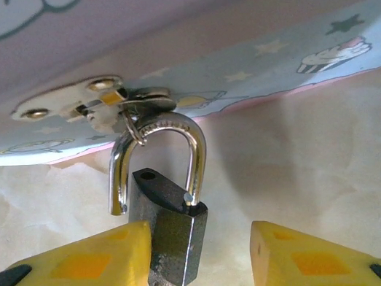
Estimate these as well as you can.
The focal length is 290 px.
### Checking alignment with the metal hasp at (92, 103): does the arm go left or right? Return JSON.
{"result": "left"}

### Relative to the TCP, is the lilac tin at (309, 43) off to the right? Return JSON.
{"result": true}

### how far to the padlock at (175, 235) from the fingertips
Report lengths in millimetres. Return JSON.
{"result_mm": 10}

